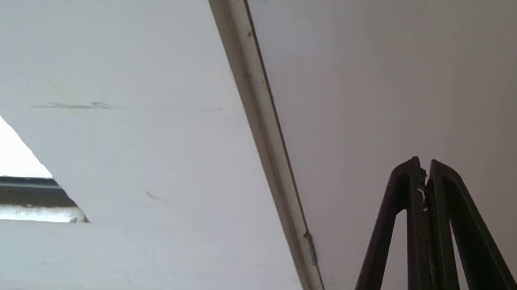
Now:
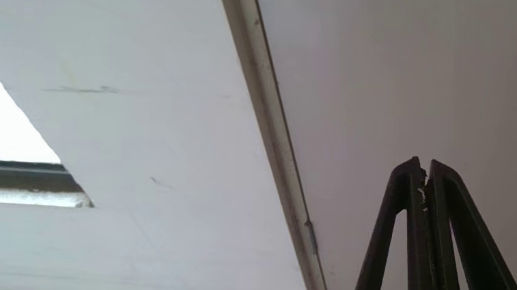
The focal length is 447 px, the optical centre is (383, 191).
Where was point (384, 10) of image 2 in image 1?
[380, 20]
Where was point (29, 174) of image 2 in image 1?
[22, 189]
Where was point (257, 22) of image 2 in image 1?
[249, 34]
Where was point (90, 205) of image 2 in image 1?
[85, 220]
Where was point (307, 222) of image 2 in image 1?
[306, 234]
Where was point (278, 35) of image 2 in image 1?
[272, 47]
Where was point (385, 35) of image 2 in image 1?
[381, 45]
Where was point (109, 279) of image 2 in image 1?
out of view
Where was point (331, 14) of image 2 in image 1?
[325, 25]
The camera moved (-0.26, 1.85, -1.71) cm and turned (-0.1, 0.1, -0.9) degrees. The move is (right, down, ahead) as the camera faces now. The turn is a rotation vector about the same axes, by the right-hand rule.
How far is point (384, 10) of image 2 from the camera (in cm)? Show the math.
In image 1: (380, 20)
Lens distortion: small
With the camera's turn undone = (380, 20) rotated by (0.1, -0.1, 0.9) degrees = (382, 19)
Disparity in y = 19 − 10 = 9 px, too small to triangulate
Estimated depth ≈ 55.5 cm
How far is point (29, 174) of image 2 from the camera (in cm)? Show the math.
In image 1: (22, 189)
Lens distortion: small
With the camera's turn undone = (22, 189) rotated by (0.1, -0.1, 0.9) degrees = (21, 183)
Disparity in y = 183 − 174 = 9 px, too small to triangulate
Estimated depth ≈ 91.2 cm
